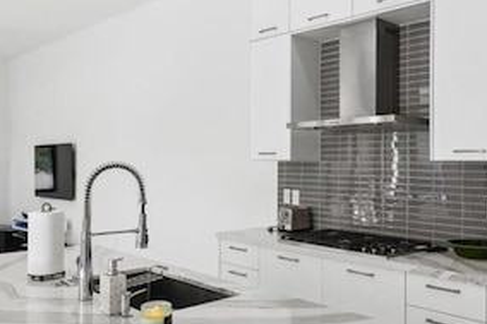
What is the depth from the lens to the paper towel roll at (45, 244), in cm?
229.9
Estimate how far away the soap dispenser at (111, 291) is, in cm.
183.5
